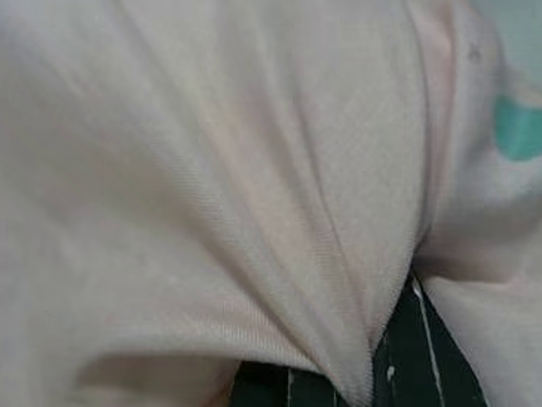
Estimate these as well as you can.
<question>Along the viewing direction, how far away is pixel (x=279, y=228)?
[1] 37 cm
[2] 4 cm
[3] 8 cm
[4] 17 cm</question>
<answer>[3] 8 cm</answer>
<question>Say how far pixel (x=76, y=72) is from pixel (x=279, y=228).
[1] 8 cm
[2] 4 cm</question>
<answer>[2] 4 cm</answer>
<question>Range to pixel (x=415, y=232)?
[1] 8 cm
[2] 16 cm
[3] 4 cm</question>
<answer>[1] 8 cm</answer>
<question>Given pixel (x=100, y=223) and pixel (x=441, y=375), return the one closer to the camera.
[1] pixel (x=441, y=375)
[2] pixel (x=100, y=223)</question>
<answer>[1] pixel (x=441, y=375)</answer>
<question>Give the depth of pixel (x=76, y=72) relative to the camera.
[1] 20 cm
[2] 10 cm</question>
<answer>[2] 10 cm</answer>
